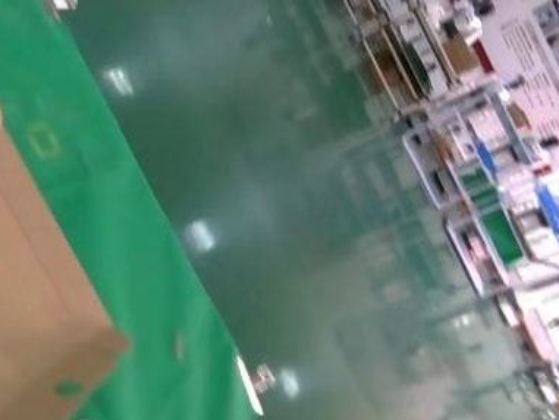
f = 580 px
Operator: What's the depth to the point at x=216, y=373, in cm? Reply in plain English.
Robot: The camera is separated from the point at x=216, y=373 by 74.4 centimetres.
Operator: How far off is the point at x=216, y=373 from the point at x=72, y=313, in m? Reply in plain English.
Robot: The point at x=72, y=313 and the point at x=216, y=373 sit about 0.237 metres from each other.
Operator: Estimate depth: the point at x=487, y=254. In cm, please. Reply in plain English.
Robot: The camera sees the point at x=487, y=254 at a depth of 616.2 centimetres.
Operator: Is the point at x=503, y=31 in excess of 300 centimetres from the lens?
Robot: Yes.
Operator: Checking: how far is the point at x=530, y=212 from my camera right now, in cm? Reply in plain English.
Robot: From the viewpoint of this photo, the point at x=530, y=212 is 597.6 centimetres away.
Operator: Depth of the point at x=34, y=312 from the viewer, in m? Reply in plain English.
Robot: Relative to the camera, the point at x=34, y=312 sits at a depth of 0.529 metres.
